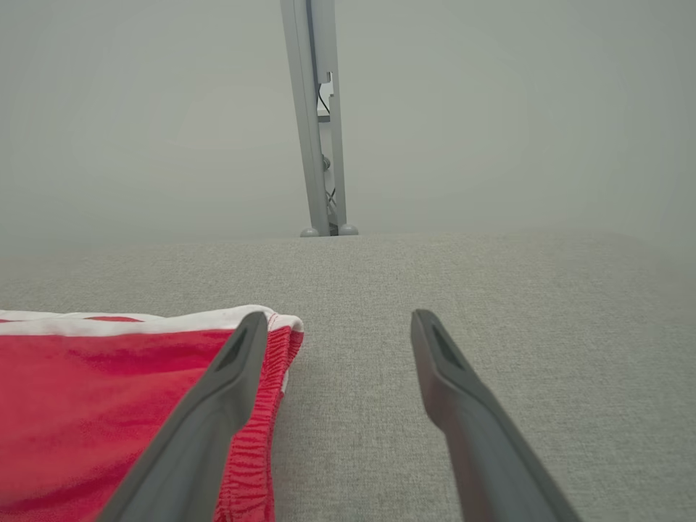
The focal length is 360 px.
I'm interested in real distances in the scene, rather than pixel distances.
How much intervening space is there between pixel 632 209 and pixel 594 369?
601 millimetres

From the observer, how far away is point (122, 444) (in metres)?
0.17

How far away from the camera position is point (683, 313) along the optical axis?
0.27 metres

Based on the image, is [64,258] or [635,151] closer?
[64,258]

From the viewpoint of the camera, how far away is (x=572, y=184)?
653 millimetres

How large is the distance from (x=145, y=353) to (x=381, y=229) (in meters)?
0.55

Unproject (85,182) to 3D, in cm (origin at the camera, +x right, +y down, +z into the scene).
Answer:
(-48.7, -14.7, 65.1)

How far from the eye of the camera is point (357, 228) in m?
0.71

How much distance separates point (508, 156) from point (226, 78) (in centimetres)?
48.1

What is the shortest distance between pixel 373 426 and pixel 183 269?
10.02 inches

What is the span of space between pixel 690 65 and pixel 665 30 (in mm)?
73

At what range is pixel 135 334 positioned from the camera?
20.8 cm

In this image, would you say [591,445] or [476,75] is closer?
[591,445]

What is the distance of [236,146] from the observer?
2.065 feet

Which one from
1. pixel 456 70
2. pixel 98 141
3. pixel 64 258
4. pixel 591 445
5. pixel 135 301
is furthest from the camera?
pixel 98 141

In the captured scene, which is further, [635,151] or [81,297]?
[635,151]

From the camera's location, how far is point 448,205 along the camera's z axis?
0.68 meters

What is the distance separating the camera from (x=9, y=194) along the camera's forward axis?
2.152ft

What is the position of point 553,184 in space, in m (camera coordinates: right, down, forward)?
(0.362, -0.135, 0.654)

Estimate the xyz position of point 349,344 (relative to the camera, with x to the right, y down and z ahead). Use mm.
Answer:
(1, 59, 247)

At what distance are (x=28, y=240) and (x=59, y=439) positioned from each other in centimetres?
75.0

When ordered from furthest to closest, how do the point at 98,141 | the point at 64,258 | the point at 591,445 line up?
1. the point at 98,141
2. the point at 64,258
3. the point at 591,445

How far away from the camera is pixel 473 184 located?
65.9 cm
